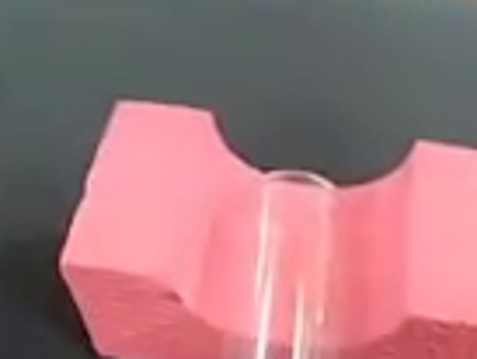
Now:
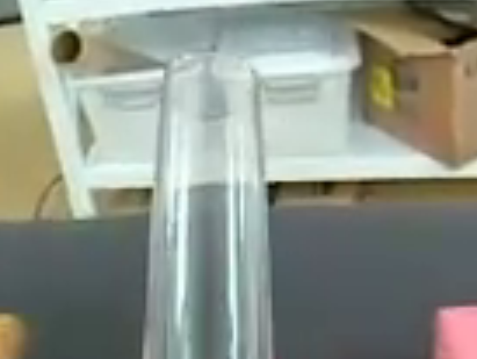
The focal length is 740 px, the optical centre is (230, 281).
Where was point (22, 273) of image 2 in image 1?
out of view
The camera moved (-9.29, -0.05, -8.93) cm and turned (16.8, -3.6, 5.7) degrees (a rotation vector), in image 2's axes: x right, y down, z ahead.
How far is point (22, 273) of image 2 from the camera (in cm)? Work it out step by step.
Match in image 1: out of view, so can't triangulate
Depth ≈ 35.8 cm
